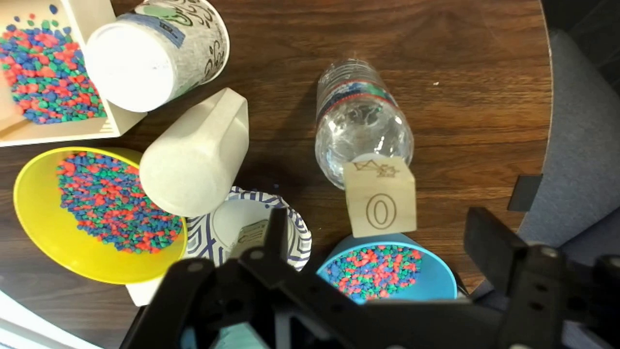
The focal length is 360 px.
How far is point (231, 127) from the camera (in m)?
0.32
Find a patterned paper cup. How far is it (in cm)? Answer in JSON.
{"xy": [155, 53], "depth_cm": 24.0}
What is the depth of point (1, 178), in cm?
42.3
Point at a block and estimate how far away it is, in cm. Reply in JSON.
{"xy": [381, 198], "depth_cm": 15.9}
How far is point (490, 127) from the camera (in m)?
0.38
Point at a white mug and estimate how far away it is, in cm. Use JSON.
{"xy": [194, 155], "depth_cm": 29.0}
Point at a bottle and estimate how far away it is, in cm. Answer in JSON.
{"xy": [363, 131], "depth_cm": 21.1}
